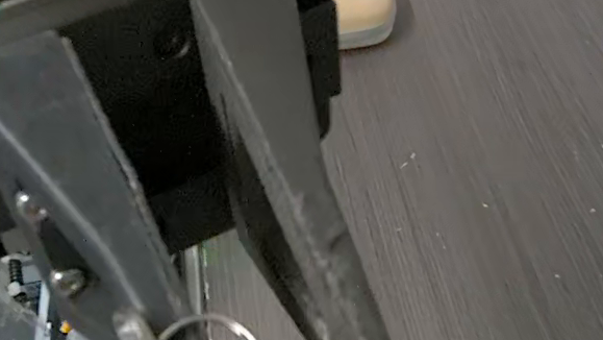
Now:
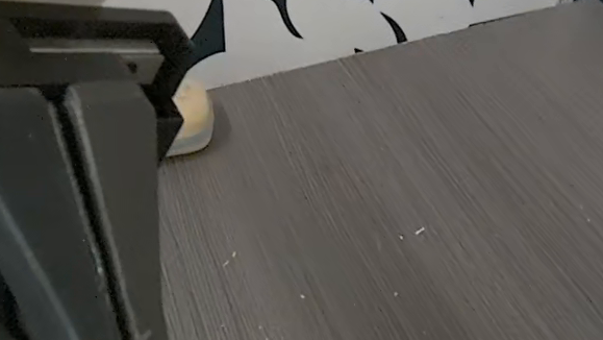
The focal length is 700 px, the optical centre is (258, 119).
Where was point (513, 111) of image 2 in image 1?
out of view
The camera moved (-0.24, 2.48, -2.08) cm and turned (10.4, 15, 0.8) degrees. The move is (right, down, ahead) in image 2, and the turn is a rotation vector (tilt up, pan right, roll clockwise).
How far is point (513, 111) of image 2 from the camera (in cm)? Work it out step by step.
In image 1: out of view, so can't triangulate
Estimated depth ≈ 71.2 cm
